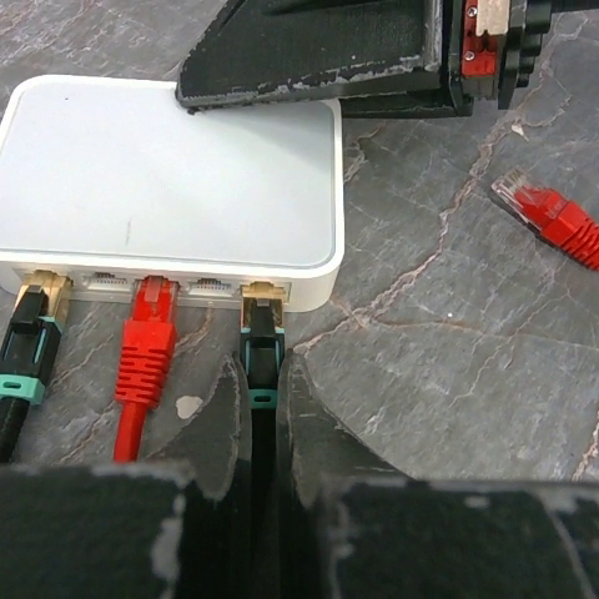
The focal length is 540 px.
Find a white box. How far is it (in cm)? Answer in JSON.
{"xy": [134, 190], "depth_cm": 15.4}
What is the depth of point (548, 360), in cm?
16.0
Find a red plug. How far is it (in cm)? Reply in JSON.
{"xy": [149, 333], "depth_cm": 14.5}
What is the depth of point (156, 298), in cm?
14.9
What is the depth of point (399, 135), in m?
0.198
